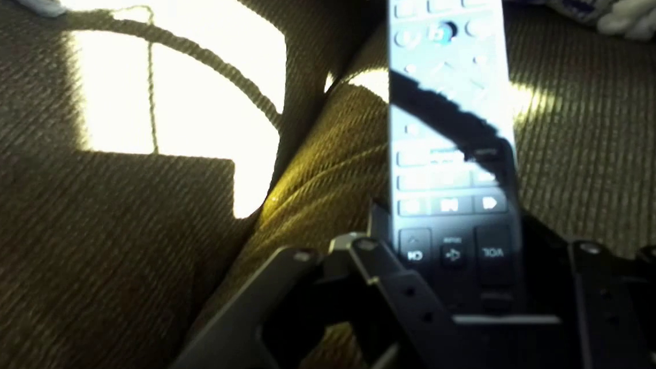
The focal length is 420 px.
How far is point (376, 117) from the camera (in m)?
0.229
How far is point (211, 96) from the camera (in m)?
0.233
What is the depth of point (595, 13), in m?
0.240
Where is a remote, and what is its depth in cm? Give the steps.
Position in the image: (454, 205)
Edge pixels: (390, 144), (513, 139)
Apparent size = sqrt((513 - 390)^2 + (144 - 139)^2) = 123 px
Actual size ≈ 4.3 cm
Depth = focal length * actual size / apparent size = 420 * 4.3 / 123 = 14.7 cm
